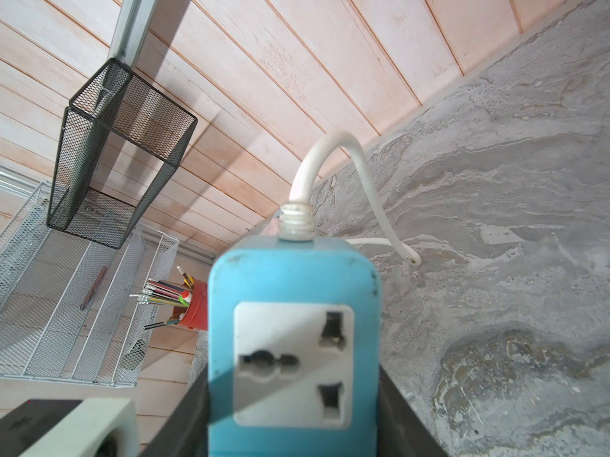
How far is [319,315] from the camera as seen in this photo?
0.066 metres

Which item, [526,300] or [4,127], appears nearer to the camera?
[526,300]

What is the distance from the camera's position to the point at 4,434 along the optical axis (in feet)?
0.280

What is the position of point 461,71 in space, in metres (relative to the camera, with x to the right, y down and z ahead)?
(0.232, -0.218, 0.389)

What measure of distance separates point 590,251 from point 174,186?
0.674 m

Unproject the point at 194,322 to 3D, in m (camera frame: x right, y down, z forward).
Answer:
(-0.224, 0.176, 0.506)

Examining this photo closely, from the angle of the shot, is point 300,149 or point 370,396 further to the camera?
point 300,149

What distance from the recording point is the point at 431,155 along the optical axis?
363 millimetres

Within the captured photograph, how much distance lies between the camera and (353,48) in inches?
14.65

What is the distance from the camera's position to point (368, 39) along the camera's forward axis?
363 millimetres

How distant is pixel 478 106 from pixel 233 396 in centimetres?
41.2

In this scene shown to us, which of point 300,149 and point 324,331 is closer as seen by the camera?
point 324,331

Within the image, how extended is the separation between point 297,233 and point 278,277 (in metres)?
0.018

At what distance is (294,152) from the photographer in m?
0.515

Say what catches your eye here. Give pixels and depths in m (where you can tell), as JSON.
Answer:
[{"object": "socket", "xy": [293, 362], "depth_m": 0.066}, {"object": "white cord", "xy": [322, 158]}]

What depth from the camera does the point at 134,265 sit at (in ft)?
2.120

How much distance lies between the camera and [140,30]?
31.6 cm

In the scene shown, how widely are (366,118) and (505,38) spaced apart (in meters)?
0.200
